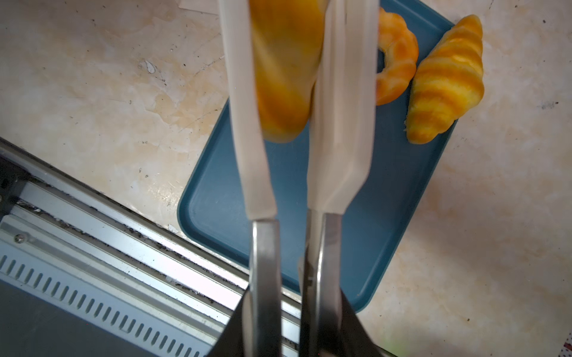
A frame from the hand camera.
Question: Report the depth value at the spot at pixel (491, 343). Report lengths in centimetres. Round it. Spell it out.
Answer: twenty-nine centimetres

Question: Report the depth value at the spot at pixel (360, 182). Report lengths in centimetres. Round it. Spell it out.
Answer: six centimetres

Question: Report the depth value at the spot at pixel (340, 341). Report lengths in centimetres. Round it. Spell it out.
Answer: six centimetres

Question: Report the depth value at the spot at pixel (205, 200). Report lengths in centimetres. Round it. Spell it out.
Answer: twenty-five centimetres

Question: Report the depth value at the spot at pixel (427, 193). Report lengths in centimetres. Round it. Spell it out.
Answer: twenty-eight centimetres

